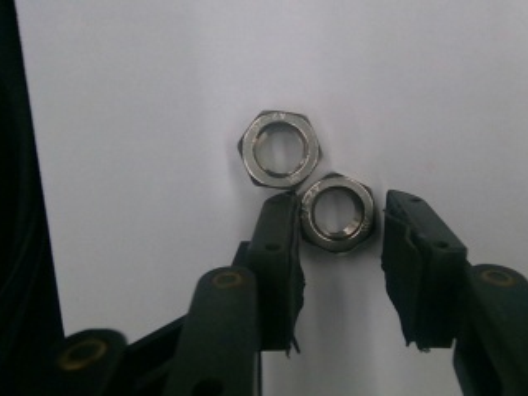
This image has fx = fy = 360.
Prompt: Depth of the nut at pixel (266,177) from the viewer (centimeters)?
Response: ~9.7 centimeters

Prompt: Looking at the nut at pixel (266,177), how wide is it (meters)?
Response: ~0.021 meters

